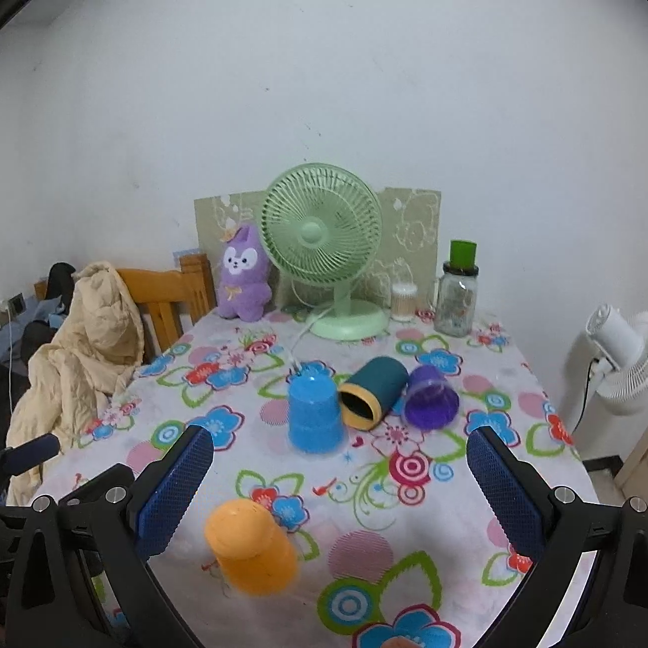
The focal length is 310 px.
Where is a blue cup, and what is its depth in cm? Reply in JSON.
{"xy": [314, 416], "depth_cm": 32.0}
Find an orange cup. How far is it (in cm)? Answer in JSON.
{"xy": [252, 546], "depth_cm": 16.8}
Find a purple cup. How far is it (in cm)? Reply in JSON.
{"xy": [430, 404], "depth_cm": 39.5}
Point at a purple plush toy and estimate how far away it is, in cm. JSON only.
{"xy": [242, 274], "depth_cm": 64.6}
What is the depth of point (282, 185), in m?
0.455
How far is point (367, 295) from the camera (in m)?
0.733
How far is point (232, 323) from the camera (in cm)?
67.5
